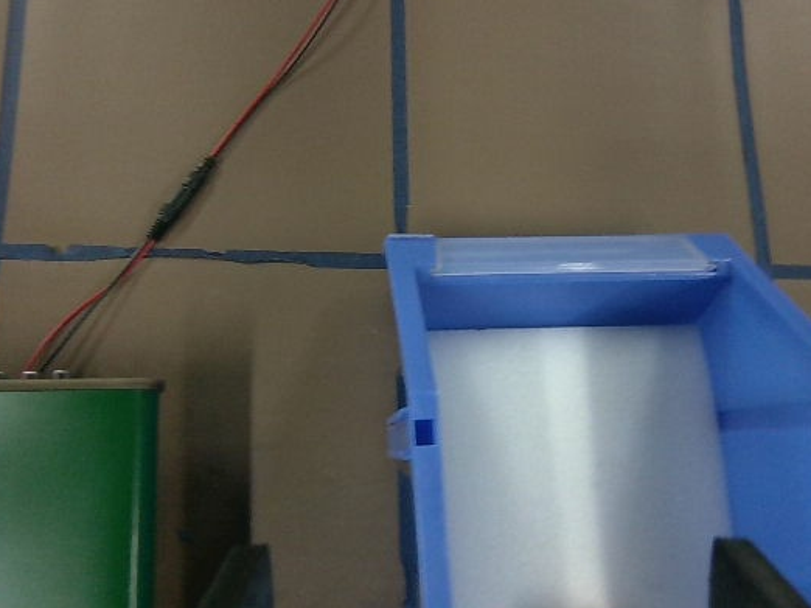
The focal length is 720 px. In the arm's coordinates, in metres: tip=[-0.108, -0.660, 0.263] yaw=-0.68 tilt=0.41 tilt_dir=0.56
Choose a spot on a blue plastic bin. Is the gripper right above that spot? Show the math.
Blue plastic bin: pixel (800, 457)
Going straight down, the gripper lands at: (424, 535)
Gap right in the image ≈ 0.185 m
Gap up in the image ≈ 0.029 m
Image right, in the arm's axes = (cos(yaw), sin(yaw)) = (cos(-0.68), sin(-0.68)) = (0.778, -0.629)
Image up, in the arm's axes = (-sin(yaw), cos(yaw)) = (0.629, 0.778)
Move = gap right × image right + gap up × image up = 0.185 × (0.778, -0.629) + 0.029 × (0.629, 0.778) = (0.162, -0.094) m
New position = tip + move = (-0.108, -0.660) + (0.162, -0.094) = (0.054, -0.754) m
Length of the move = √(0.162² + (-0.094)²) = 0.187 m
Lined up (within 0.02 m)? 0.187 ≥ 0.02, so no
